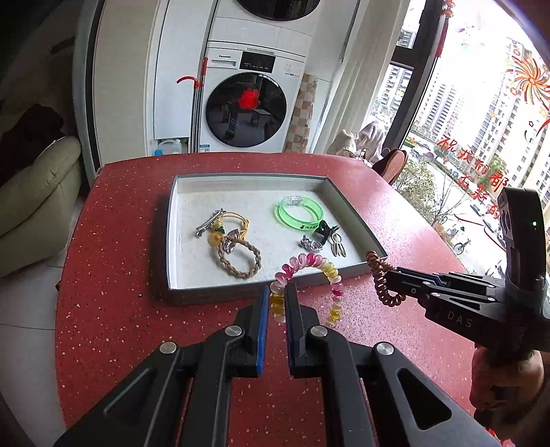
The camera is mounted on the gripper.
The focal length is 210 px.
Does the spot at pixel column 128, row 294 or the spot at pixel column 218, row 104 sit farther from the camera? Reply in plain English.
Of the spot at pixel column 128, row 294 and the spot at pixel column 218, row 104, the more distant from the viewpoint is the spot at pixel column 218, row 104.
Distance between the spot at pixel column 196, row 161 and the spot at pixel column 218, row 104 please
Reply in plain English.
The straight-line distance between the spot at pixel column 196, row 161 and the spot at pixel column 218, row 104 is 83.9 centimeters.
Between the spot at pixel column 160, row 197 and the spot at pixel column 177, row 283, what's closest to the camera? Reply in plain English.
Looking at the spot at pixel column 160, row 197 and the spot at pixel column 177, row 283, what sits nearer the lens is the spot at pixel column 177, row 283.
I need to know which is nearer the camera, the spot at pixel column 196, row 161 or the spot at pixel column 405, row 153. Reply in plain English.
Looking at the spot at pixel column 196, row 161 and the spot at pixel column 405, row 153, the camera sits closer to the spot at pixel column 196, row 161.
In this picture, how far from the camera is the spot at pixel column 277, row 345? Reply in plain English.
In camera coordinates, the spot at pixel column 277, row 345 has a depth of 20.2 centimeters.
